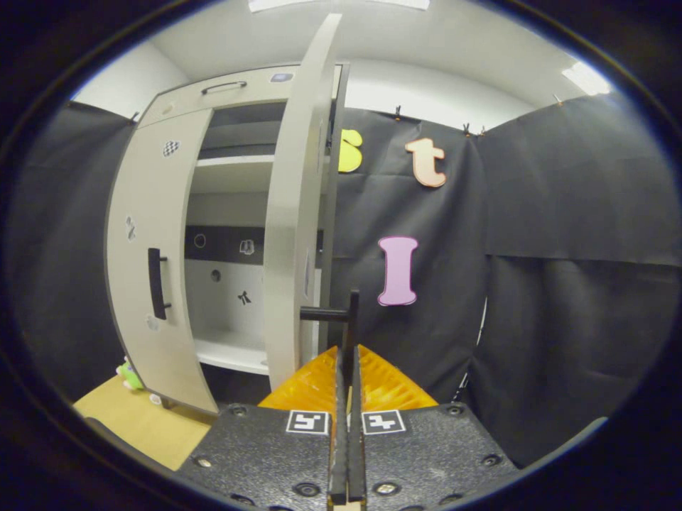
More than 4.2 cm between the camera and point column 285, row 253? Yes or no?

Yes.

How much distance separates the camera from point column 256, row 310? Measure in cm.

67.8 cm.

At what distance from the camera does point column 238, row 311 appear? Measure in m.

0.674 m.

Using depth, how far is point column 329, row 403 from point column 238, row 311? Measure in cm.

70.2 cm.

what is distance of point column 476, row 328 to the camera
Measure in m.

0.929 m.

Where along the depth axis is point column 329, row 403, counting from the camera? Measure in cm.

7.2 cm.

